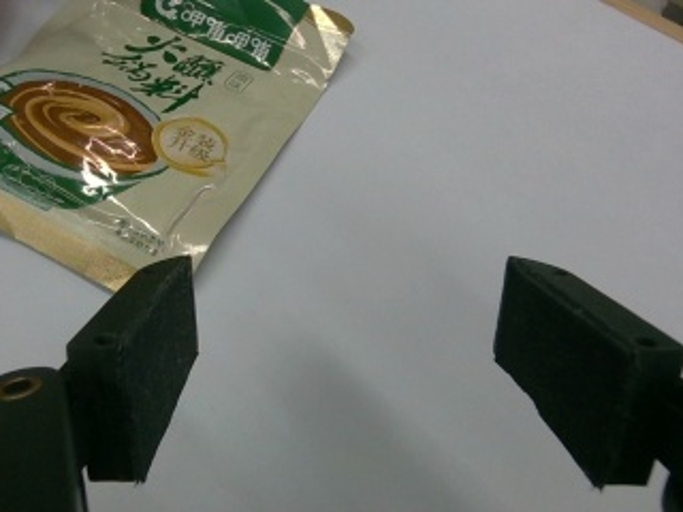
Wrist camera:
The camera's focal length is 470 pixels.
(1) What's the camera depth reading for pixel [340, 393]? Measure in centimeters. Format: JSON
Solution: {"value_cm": 14.3}
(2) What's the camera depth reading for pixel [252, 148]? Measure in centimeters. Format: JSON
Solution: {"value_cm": 18.7}
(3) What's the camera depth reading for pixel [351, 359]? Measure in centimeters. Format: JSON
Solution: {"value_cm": 15.1}
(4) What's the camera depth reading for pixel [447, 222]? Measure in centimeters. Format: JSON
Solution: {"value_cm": 19.3}
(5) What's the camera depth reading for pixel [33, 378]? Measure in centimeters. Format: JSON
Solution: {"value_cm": 6.3}
